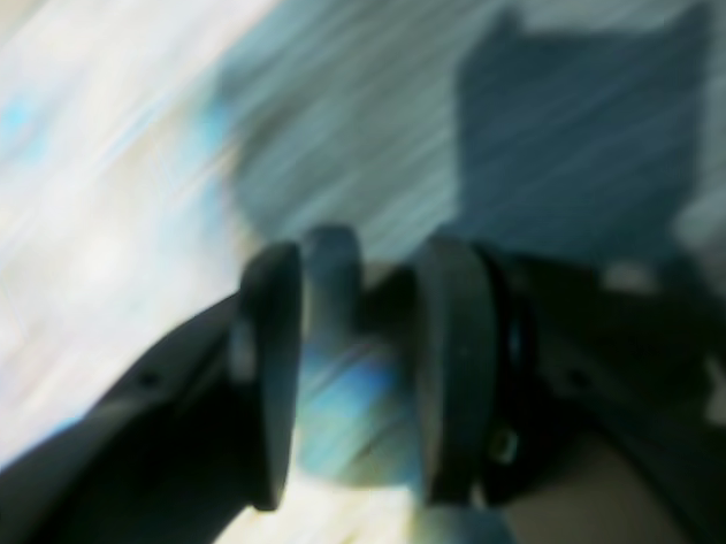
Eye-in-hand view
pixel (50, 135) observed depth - 16.3 cm
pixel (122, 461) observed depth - 6.8 cm
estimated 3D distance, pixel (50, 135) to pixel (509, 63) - 11.4 cm
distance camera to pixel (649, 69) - 12.4 cm
